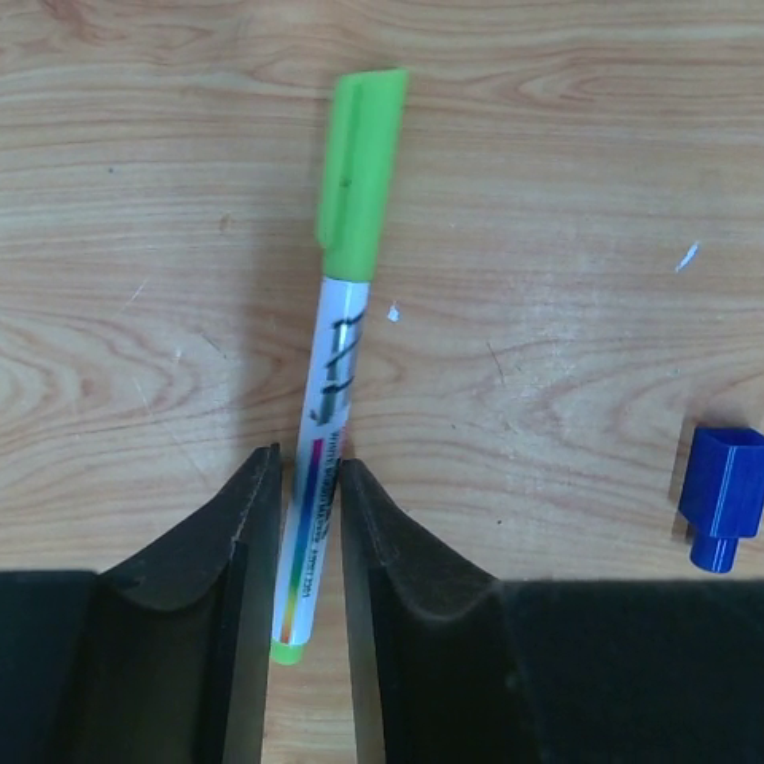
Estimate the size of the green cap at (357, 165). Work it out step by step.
Physical span ≈ 4.0 cm
Endpoints: (339, 279), (373, 72)
Apparent span = √((373 − 339)² + (279 − 72)²) = 210 px
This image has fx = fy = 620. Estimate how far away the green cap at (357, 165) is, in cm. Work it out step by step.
Distance from the camera = focal length × physical span / apparent span = 620 × 4.0 / 210 = 11.8 cm
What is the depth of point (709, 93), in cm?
12.3
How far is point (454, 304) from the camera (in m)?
0.14
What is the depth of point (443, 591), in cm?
7.2
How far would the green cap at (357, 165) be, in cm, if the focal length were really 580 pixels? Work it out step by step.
Distance from the camera = focal length × physical span / apparent span = 580 × 4.0 / 210 = 11.0 cm
